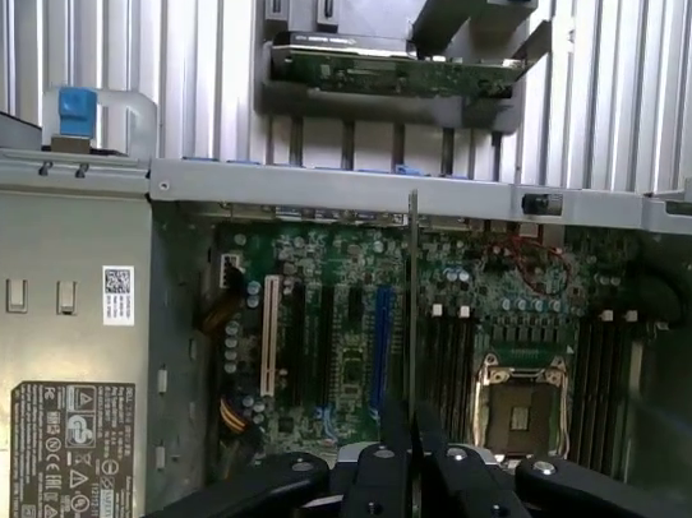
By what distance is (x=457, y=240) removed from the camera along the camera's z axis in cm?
36.7

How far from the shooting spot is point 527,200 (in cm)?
22.7

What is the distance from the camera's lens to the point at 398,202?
22.1 centimetres

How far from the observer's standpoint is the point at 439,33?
364mm

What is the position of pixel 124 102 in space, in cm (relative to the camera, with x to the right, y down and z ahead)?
(-10.5, -7.4, 24.3)

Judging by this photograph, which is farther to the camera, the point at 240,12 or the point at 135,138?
the point at 240,12

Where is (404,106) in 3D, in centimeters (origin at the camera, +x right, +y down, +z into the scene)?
(4.5, -11.7, 38.6)

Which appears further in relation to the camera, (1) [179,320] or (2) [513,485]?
(1) [179,320]

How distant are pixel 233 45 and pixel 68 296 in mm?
239

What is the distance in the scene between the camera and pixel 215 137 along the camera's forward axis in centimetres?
37.8

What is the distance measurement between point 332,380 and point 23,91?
0.996ft

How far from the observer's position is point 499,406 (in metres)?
0.387

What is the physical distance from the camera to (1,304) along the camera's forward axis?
21.3 cm

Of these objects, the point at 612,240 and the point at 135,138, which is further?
the point at 612,240

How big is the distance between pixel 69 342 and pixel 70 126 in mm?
92

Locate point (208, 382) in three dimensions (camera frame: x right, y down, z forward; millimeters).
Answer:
(-98, 89, 363)

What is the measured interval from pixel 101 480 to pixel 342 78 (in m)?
0.272

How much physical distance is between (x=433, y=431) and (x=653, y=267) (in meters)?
0.330

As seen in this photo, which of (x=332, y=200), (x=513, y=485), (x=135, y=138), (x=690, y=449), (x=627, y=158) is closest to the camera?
(x=513, y=485)

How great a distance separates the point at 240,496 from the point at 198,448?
0.273 m

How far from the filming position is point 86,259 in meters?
0.216

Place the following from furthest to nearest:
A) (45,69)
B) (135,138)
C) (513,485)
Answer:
(45,69) → (135,138) → (513,485)

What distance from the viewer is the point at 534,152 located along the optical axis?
0.402 m
